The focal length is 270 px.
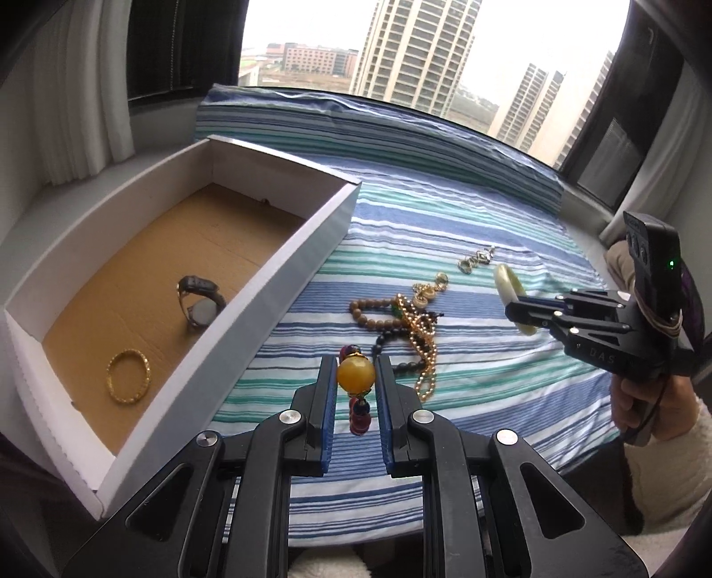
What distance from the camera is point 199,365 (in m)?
0.176

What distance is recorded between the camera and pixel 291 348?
307 millimetres

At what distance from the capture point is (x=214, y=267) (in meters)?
0.347

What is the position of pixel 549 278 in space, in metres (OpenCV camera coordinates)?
(0.450, -0.039, 0.516)

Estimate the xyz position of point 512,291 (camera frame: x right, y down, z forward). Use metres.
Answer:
(0.141, -0.003, 0.216)

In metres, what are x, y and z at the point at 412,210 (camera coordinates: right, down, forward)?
(0.123, -0.178, 0.548)

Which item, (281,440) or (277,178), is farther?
(277,178)

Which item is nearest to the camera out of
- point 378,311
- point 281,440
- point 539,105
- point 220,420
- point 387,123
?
point 281,440

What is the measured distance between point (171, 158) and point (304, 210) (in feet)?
0.840

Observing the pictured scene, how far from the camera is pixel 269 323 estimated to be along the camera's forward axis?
0.968 ft

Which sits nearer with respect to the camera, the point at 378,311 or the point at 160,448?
the point at 160,448

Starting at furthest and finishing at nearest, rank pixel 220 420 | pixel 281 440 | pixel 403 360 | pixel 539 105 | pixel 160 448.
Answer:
1. pixel 539 105
2. pixel 403 360
3. pixel 220 420
4. pixel 160 448
5. pixel 281 440

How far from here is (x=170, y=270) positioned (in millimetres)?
327

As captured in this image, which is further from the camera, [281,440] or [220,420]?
[220,420]

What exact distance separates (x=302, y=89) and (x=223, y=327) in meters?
0.724

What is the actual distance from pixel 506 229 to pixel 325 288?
1.696ft

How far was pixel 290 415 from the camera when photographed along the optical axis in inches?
3.05

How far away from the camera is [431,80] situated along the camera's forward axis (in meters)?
0.631

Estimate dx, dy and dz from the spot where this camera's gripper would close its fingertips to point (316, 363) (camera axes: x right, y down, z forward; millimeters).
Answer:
(-42, 43, 173)

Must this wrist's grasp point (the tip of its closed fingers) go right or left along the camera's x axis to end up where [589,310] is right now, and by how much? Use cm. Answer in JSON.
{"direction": "right", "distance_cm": 21.3}

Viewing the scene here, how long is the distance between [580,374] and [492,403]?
0.259m

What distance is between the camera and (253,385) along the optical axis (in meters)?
0.271

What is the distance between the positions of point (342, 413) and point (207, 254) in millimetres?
286

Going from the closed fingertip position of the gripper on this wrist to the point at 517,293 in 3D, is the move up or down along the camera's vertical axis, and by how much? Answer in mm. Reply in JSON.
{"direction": "up", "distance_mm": 36}

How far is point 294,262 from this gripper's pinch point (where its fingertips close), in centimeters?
17.8

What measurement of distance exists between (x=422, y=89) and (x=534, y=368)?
817 millimetres

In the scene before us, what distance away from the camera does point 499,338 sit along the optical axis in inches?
15.28
